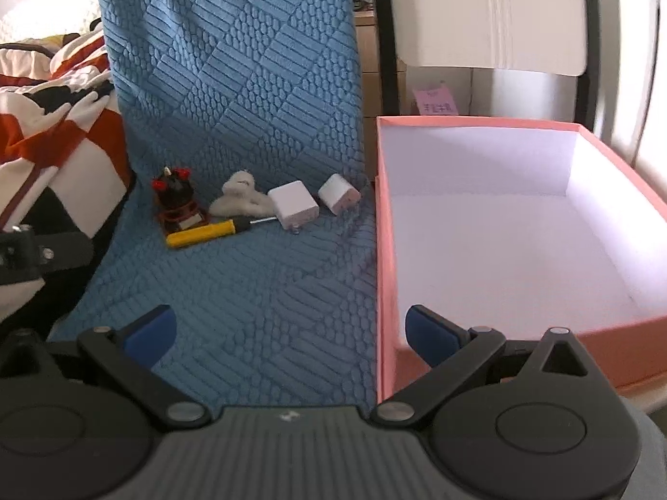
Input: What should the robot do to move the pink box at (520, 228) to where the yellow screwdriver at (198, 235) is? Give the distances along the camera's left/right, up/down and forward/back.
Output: left 41.5 centimeters; down 0.9 centimeters; forward 6.7 centimeters
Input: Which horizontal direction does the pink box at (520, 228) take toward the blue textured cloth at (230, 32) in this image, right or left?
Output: left
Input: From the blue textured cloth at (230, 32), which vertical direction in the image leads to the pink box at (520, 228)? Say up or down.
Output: down
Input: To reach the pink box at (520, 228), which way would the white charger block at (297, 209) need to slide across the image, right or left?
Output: right
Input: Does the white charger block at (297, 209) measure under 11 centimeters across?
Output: yes
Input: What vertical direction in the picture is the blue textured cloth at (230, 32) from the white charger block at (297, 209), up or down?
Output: up
